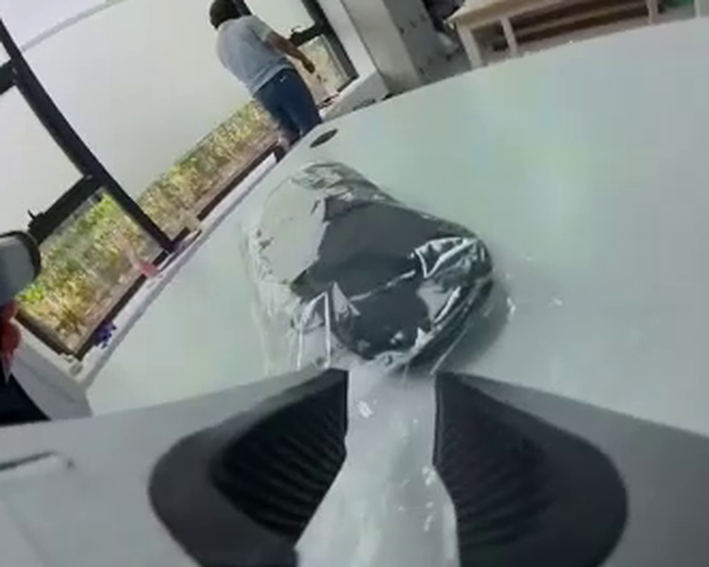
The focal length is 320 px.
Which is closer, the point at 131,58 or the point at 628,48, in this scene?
the point at 628,48

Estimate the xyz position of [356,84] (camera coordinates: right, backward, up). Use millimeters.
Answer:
(-9, -2768, 1942)

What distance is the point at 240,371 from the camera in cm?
24.6

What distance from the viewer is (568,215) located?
171 mm

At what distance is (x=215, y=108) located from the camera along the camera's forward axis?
7.076 ft

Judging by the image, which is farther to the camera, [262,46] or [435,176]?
[262,46]

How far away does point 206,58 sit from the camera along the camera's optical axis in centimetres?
200.0

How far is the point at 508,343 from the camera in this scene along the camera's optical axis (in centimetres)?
15.0

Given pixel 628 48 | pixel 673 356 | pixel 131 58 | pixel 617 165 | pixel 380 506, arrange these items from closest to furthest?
pixel 673 356 → pixel 380 506 → pixel 617 165 → pixel 628 48 → pixel 131 58

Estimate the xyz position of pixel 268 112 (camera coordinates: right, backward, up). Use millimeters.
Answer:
(-641, -2064, 1199)

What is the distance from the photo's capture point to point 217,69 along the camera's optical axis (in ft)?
6.839

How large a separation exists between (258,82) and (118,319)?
1.767 meters

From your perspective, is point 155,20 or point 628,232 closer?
point 628,232

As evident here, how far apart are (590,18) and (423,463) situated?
3.968m

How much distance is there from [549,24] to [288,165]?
371.2 centimetres

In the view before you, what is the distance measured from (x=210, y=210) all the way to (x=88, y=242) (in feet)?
2.742

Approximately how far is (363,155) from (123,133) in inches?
86.35

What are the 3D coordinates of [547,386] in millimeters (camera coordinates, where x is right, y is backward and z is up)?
(82, -127, -48)

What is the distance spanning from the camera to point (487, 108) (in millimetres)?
302

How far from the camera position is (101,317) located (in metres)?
1.851

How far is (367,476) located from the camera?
150 millimetres

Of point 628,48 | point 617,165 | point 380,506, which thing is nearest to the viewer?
point 380,506

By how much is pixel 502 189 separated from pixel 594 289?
0.112m
